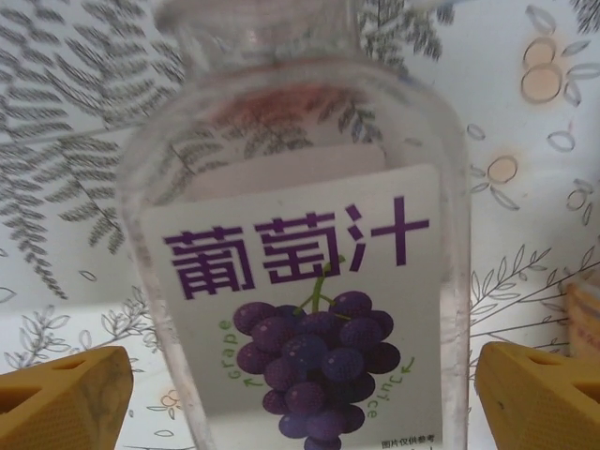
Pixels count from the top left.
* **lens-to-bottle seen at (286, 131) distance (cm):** 9.9
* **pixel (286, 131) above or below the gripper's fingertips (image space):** above
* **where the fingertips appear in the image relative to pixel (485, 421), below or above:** above
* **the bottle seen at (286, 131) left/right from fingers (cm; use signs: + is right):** -0.5
